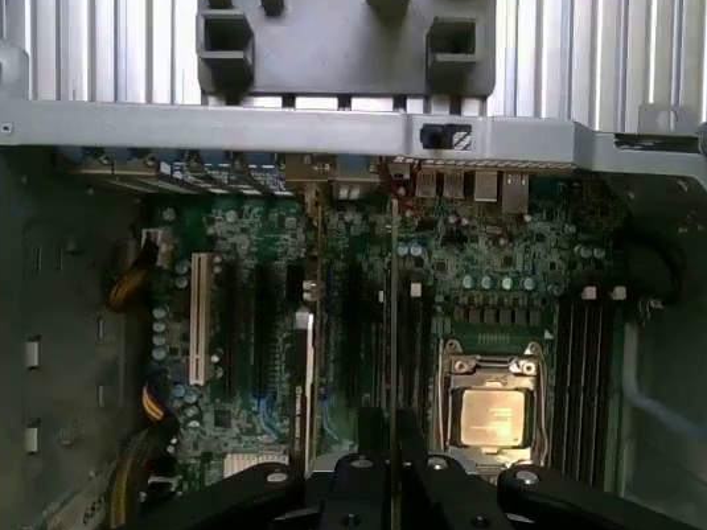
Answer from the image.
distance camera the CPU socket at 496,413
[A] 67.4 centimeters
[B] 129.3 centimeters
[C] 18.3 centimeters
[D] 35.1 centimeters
D
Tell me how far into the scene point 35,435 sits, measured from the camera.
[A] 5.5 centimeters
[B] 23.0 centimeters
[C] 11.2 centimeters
B
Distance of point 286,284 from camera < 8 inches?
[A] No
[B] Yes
A
